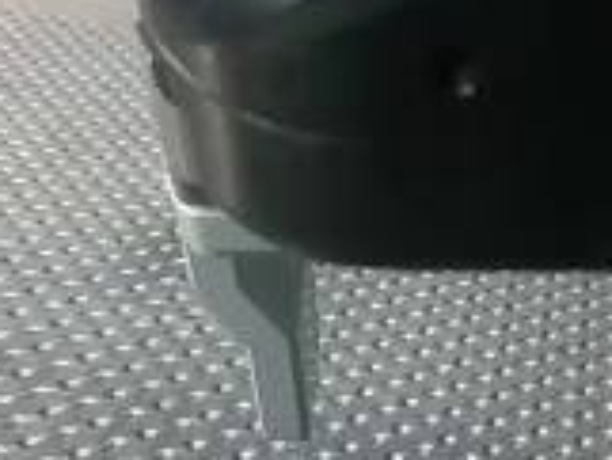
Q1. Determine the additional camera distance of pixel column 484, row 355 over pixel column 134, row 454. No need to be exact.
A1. ~9cm.

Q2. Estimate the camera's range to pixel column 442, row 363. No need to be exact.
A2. ~54cm.

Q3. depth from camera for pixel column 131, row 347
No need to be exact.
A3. ~52cm.

